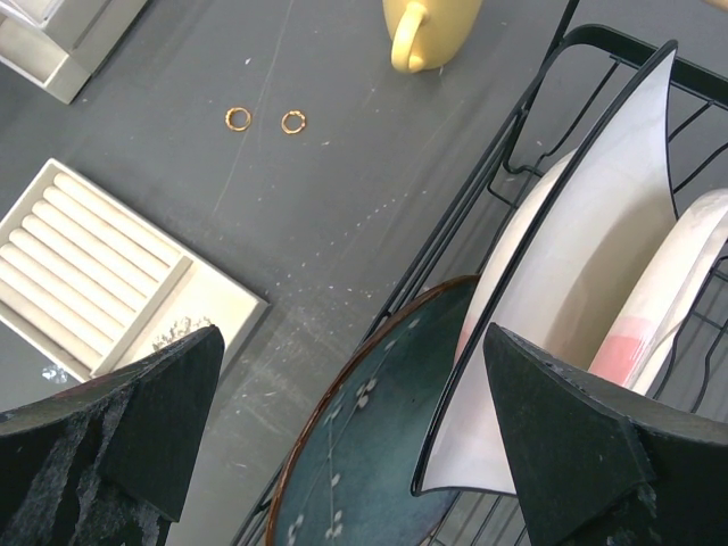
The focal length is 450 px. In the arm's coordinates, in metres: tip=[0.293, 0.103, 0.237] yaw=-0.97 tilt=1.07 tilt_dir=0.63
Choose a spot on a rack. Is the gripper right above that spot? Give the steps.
Rack: pixel (479, 518)
Where the gripper would land: (358, 343)
Offset right in the picture ≈ 0.084 m
Offset up in the picture ≈ -0.123 m
Picture right, in the arm's axes = (cos(yaw), sin(yaw)) = (cos(-0.97), sin(-0.97)) = (0.565, -0.825)
Picture up, in the arm's axes = (-sin(yaw), cos(yaw)) = (0.825, 0.565)
Move = offset right × picture right + offset up × picture up = 0.084 × (0.565, -0.825) + (-0.123) × (0.825, 0.565) = (-0.054, -0.139) m
Goal = tip + move = (0.293, 0.103) + (-0.054, -0.139) = (0.239, -0.036) m
Length of the move = √((-0.054)² + (-0.139)²) = 0.149 m
Lined up (within 0.02 m)? 0.149 ≥ 0.02, so no
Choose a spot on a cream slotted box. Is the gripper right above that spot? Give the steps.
Cream slotted box: pixel (99, 289)
Where the gripper would land: (358, 343)
Offset right in the picture ≈ -0.231 m
Offset up in the picture ≈ 0.053 m
Picture right, in the arm's axes = (cos(yaw), sin(yaw)) = (cos(-0.97), sin(-0.97)) = (0.565, -0.825)
Picture up, in the arm's axes = (-sin(yaw), cos(yaw)) = (0.825, 0.565)
Move = offset right × picture right + offset up × picture up = -0.231 × (0.565, -0.825) + 0.053 × (0.825, 0.565) = (-0.087, 0.221) m
Goal = tip + move = (0.293, 0.103) + (-0.087, 0.221) = (0.206, 0.324) m
Length of the move = √((-0.087)² + 0.221²) = 0.238 m
Lined up (within 0.02 m)? 0.238 ≥ 0.02, so no
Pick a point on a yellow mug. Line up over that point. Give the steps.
Yellow mug: pixel (428, 29)
Where the gripper would land: (358, 343)
Offset right in the picture ≈ 0.046 m
Offset up in the picture ≈ 0.239 m
Picture right, in the arm's axes = (cos(yaw), sin(yaw)) = (cos(-0.97), sin(-0.97)) = (0.565, -0.825)
Picture up, in the arm's axes = (-sin(yaw), cos(yaw)) = (0.825, 0.565)
Move = offset right × picture right + offset up × picture up = 0.046 × (0.565, -0.825) + 0.239 × (0.825, 0.565) = (0.223, 0.097) m
Goal = tip + move = (0.293, 0.103) + (0.223, 0.097) = (0.516, 0.200) m
Length of the move = √(0.223² + 0.097²) = 0.243 m
Already lined up (within 0.02 m)? 0.243 ≥ 0.02, so no
